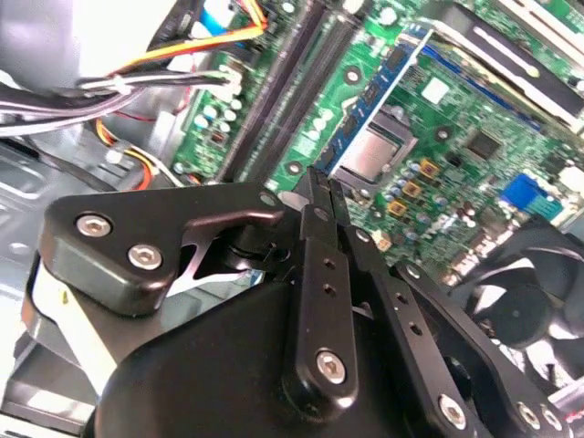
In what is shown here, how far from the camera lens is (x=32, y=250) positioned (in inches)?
6.48

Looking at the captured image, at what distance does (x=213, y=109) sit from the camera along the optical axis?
0.238 m

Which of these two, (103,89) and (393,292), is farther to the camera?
(103,89)

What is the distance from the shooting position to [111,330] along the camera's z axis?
0.230 feet

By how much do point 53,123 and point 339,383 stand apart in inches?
7.72

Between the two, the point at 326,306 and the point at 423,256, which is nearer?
the point at 326,306

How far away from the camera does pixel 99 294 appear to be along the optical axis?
7.2 cm

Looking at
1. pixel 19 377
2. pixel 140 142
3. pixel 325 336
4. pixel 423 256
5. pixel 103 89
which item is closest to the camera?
pixel 325 336

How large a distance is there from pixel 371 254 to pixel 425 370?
0.172 ft

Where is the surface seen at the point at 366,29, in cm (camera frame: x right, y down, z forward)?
(4.6, -11.2, 21.6)

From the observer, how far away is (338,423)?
2.51 inches

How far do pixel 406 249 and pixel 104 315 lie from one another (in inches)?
10.36

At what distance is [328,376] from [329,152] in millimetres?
138

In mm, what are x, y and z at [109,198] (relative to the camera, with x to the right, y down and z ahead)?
(-43, -4, 85)

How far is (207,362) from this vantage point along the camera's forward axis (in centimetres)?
6.3

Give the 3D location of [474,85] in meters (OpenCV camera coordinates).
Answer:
(0.113, -0.081, 0.221)

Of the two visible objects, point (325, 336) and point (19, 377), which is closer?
point (325, 336)

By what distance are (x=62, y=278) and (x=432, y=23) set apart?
17.0 cm

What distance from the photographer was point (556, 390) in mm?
183

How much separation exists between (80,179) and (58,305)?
0.151m

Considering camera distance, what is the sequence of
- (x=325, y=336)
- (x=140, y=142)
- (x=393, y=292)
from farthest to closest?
(x=140, y=142)
(x=393, y=292)
(x=325, y=336)

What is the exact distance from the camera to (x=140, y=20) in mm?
236

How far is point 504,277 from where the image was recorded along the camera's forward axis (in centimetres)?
23.0
